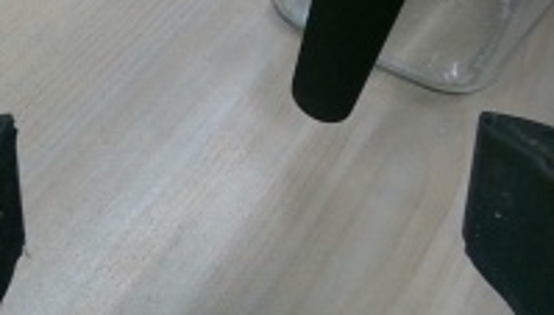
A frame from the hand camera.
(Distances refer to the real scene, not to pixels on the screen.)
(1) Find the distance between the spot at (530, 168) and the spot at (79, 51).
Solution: Roughly 5 inches.
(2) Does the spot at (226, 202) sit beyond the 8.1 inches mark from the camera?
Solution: No.
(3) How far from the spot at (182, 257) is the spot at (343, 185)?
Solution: Roughly 2 inches.
